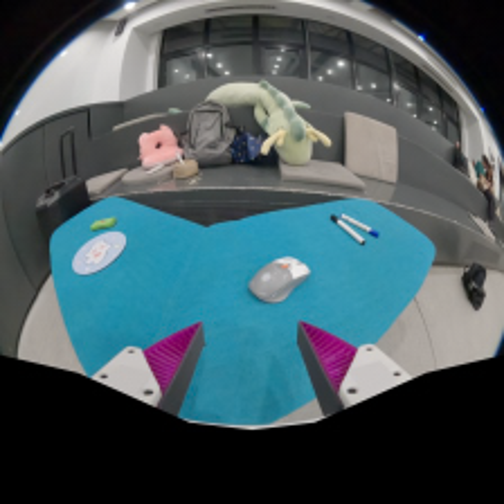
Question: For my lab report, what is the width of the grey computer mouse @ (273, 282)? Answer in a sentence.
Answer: For the grey computer mouse @ (273, 282), the width is 6.2 cm.

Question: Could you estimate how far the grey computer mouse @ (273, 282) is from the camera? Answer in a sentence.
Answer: Relative to the camera, the grey computer mouse @ (273, 282) sits at a depth of 33.9 cm.

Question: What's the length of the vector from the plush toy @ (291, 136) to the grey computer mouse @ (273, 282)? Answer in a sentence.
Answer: The estimated distance from the grey computer mouse @ (273, 282) to the plush toy @ (291, 136) is 86.7 cm.

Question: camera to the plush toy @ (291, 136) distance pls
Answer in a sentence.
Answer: The plush toy @ (291, 136) is at a depth of 88.4 cm.

